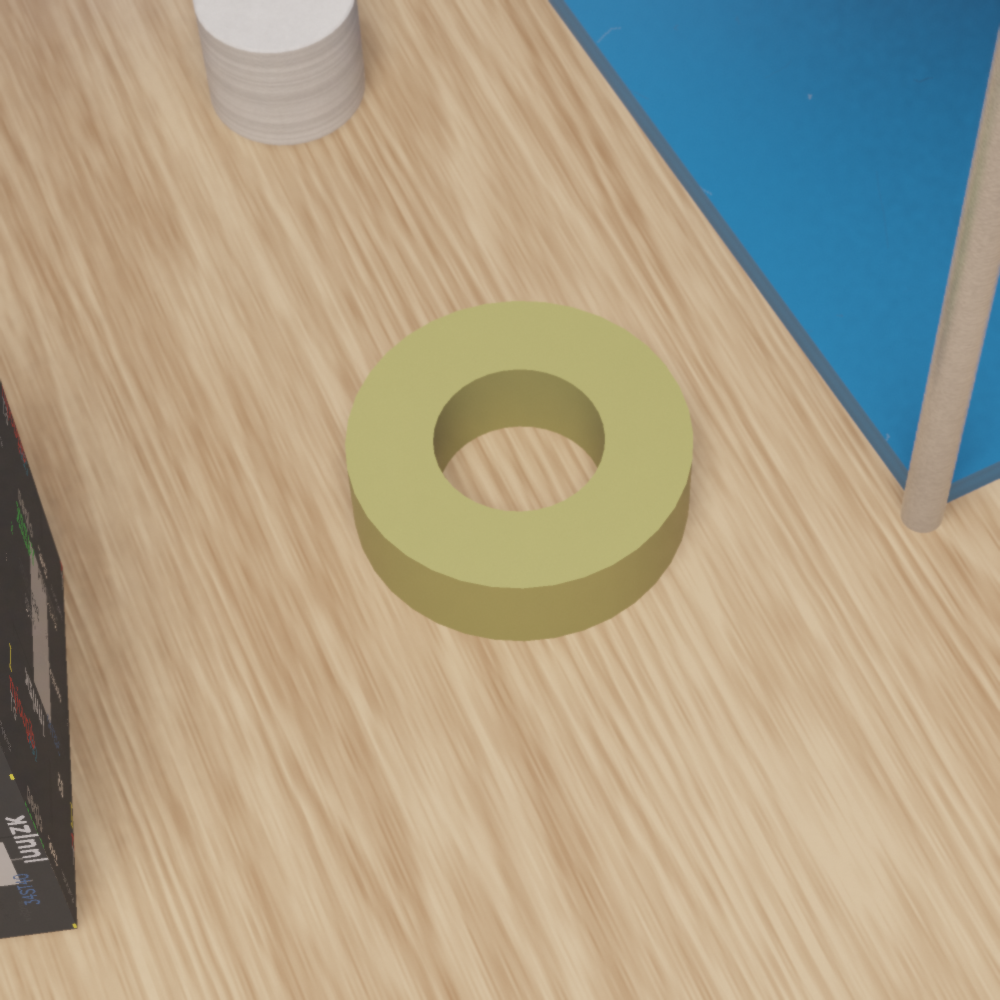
Q1. how far away is the cylinder at column 282, row 66 from the point at column 693, row 193
A rough figure will do. Answer in a sentence.
A1. The estimated distance from the cylinder at column 282, row 66 to the point at column 693, row 193 is 3 inches.

Q2. Check whether the distance from the camera to the cylinder at column 282, row 66 exceeds 10 inches. Reply YES or NO.
A2. YES

Q3. Work out how far the point at column 720, row 621 is from the camera's viewpoint. A rough figure will do. Answer in a sentence.
A3. Relative to the camera, the point at column 720, row 621 sits at a depth of 18 inches.

Q4. Which is nearest the camera out of the point at column 693, row 193 and the point at column 304, row 785? Answer in a sentence.
A4. Between the point at column 693, row 193 and the point at column 304, row 785, the one that comes first in depth is the point at column 304, row 785.

Q5. I want to know how far the point at column 37, row 323 is from the camera. A rough figure will do. Answer in a sentence.
A5. The image puts the point at column 37, row 323 at a depth of 20 inches.

Q6. Based on this photo, what's the distance between the point at column 304, row 785 and the point at column 968, row 93? A rough figure will do. Answer in a sentence.
A6. Taking depth into account, the point at column 304, row 785 and the point at column 968, row 93 are 8 inches apart.

